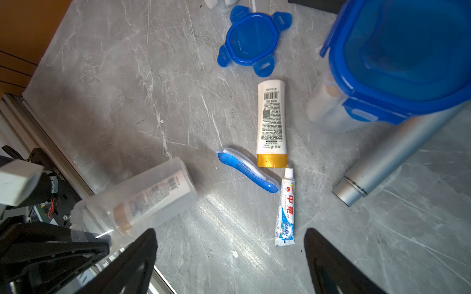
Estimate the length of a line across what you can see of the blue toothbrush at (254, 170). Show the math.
True span ≈ 10.6 cm
Edges: (219, 149), (280, 187)
Apparent span = √((280 - 219)² + (187 - 149)²) = 72 px
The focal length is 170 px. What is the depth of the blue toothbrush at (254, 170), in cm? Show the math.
Distance = focal length × true span / apparent span = 170 × 10.6 / 72 = 25.0 cm
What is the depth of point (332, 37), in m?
0.111
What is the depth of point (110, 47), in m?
0.362
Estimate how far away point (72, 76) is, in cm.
38.8
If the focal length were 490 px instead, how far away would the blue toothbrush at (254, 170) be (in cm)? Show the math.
Distance = focal length × true span / apparent span = 490 × 10.6 / 72 = 72.1 cm
